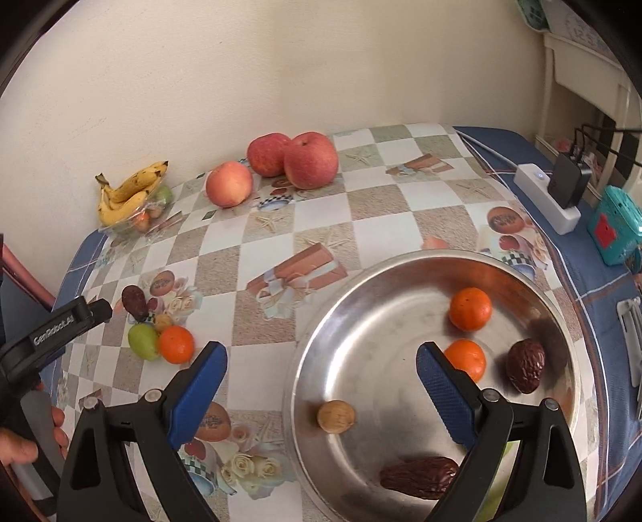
The small brown walnut at pixel 336,416 sits 14.7 cm from the camera.
The steel bowl at pixel 321,361 has a depth from the camera of 17.8 cm.
The camera is separated from pixel 224,325 by 23.4 cm.
